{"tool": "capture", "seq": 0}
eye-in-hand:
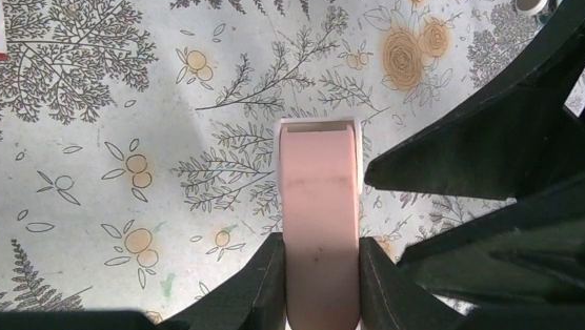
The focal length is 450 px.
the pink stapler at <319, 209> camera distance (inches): 5
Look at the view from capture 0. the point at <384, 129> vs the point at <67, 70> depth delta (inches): 4
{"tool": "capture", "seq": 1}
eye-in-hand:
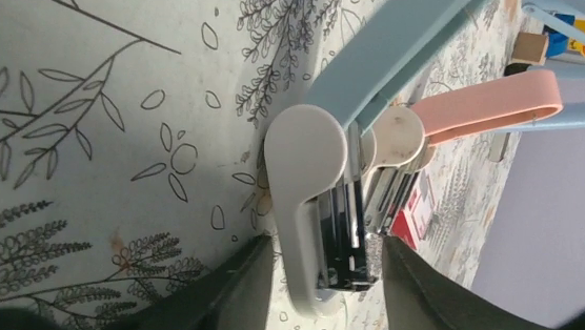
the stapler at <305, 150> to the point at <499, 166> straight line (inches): 24
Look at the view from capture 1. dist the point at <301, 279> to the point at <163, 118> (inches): 3
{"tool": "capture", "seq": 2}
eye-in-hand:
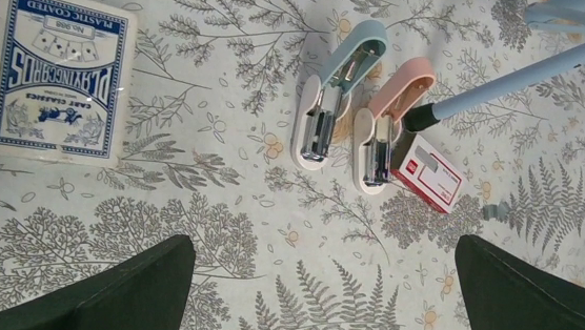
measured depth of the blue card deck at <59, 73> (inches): 10
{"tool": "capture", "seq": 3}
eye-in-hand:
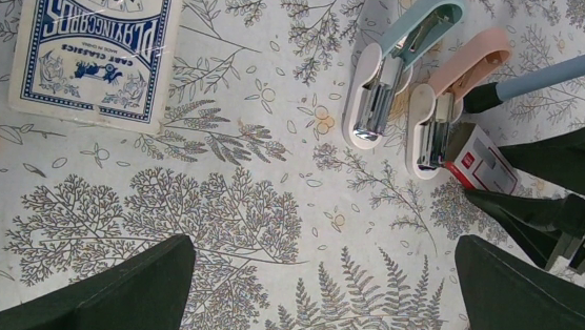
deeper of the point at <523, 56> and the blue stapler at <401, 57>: point at <523, 56>
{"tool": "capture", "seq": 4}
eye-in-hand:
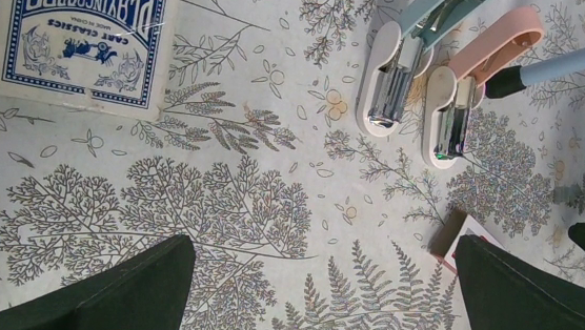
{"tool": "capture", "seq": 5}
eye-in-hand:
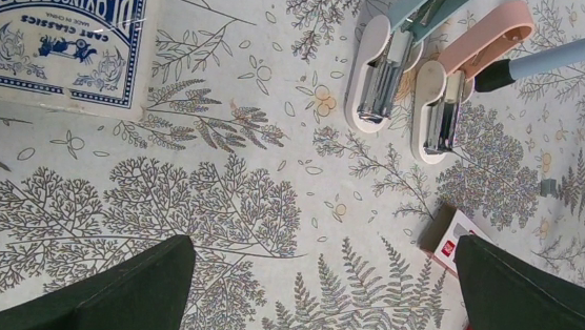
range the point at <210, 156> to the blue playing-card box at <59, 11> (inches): 4
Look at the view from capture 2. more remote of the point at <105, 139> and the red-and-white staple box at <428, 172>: red-and-white staple box at <428, 172>
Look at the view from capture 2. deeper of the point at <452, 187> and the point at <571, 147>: point at <571, 147>
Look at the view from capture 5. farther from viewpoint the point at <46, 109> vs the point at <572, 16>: point at <572, 16>
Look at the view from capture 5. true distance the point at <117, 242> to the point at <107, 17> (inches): 4
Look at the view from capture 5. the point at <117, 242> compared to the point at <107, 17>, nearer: point at <107, 17>
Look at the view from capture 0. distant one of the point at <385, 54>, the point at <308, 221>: point at <385, 54>
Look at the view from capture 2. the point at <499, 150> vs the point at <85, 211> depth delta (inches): 6
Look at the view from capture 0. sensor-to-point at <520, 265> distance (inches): 6
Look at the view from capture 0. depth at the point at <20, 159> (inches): 8
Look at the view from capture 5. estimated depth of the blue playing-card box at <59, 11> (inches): 7
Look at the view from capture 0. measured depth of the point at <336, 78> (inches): 11
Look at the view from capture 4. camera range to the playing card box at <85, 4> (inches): 8
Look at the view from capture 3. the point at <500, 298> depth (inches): 4
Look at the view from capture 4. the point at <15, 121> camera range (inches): 8
